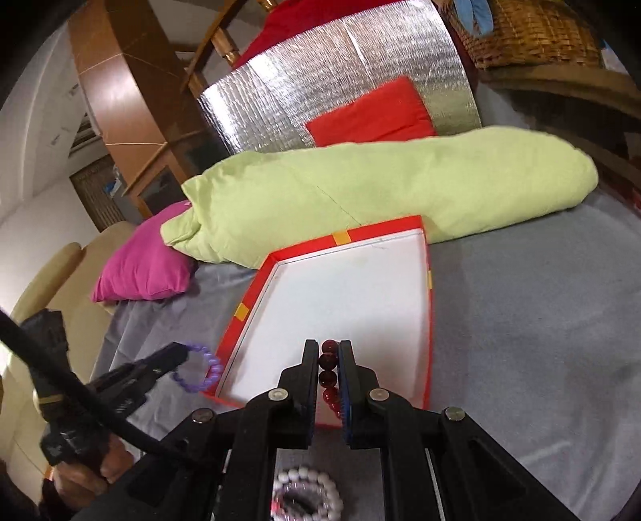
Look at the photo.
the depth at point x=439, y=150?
30.1 centimeters.
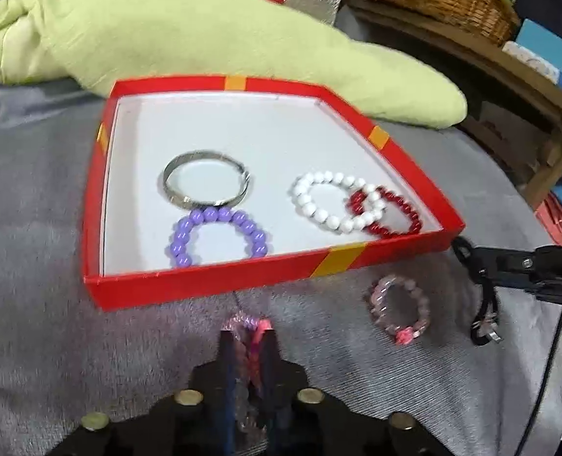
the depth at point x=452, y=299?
19.4 centimeters.
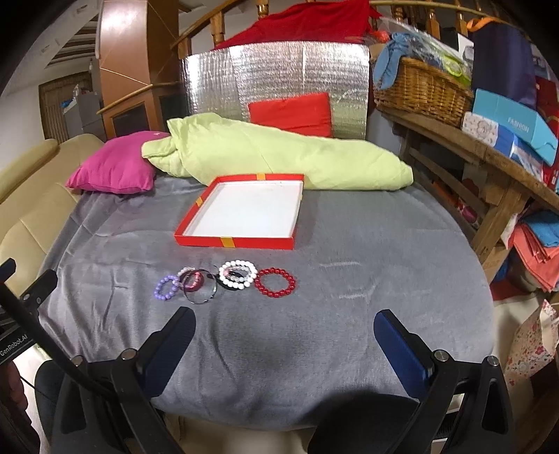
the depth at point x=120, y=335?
27.9 centimeters.
